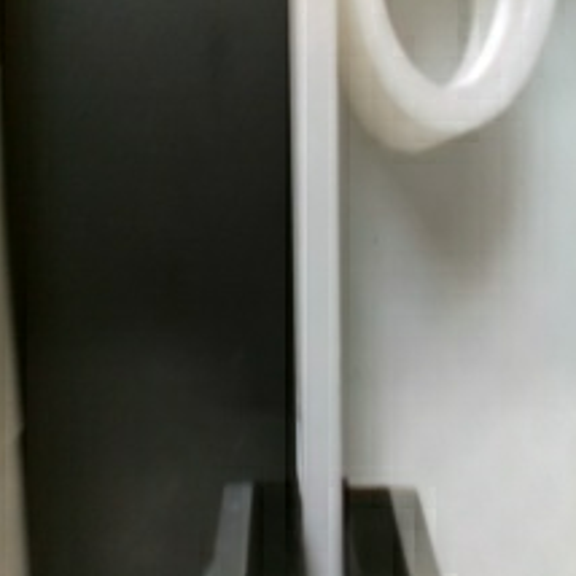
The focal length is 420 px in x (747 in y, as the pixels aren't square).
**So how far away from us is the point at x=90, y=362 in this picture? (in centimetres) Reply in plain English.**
It's about 10.5 cm away.

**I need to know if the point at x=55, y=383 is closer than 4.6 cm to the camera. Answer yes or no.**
No.

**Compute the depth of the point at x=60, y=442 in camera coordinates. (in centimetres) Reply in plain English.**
Its depth is about 10.6 cm.

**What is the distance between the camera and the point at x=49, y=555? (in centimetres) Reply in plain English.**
10.8 cm, roughly.

